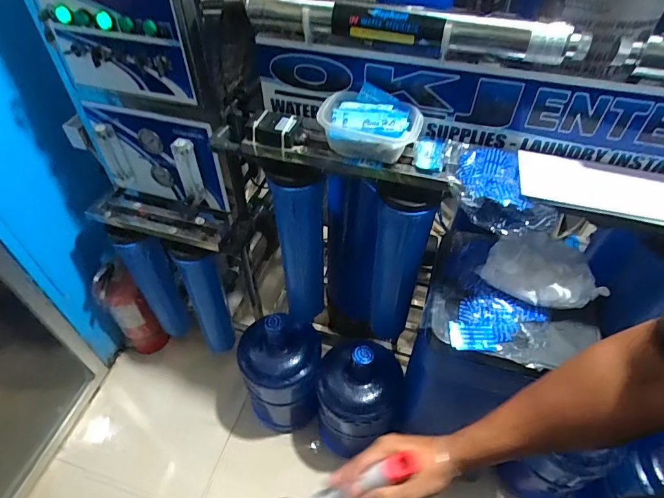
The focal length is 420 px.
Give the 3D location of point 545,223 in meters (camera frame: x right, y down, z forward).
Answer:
(0.350, -0.042, 0.687)

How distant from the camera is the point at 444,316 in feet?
2.661

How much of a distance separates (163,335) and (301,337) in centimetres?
54.8

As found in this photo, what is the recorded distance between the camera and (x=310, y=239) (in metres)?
0.999

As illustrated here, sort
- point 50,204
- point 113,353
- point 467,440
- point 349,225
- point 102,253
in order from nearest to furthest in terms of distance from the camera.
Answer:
point 467,440 < point 349,225 < point 50,204 < point 102,253 < point 113,353

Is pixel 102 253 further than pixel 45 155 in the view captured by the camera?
Yes

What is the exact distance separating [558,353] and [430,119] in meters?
0.482

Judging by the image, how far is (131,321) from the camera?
1433 mm

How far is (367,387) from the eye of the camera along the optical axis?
1.128 meters

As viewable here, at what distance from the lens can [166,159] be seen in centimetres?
103.1

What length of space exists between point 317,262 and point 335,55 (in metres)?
0.516

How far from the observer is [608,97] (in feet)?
2.163

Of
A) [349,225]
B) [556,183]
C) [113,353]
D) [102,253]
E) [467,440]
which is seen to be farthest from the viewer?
[113,353]

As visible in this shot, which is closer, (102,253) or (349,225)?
(349,225)

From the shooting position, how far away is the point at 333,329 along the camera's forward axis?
158.0 cm

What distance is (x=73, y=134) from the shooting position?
1059mm

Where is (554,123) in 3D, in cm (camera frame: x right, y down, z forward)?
(38.1, -21.6, 71.7)

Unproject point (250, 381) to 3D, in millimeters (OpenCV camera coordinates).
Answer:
(-237, 386, 1221)

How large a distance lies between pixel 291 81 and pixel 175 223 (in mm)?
507

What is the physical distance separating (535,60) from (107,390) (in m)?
1.690

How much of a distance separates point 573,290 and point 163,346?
4.586 ft

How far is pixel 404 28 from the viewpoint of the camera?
663 millimetres

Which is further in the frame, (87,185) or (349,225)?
(87,185)
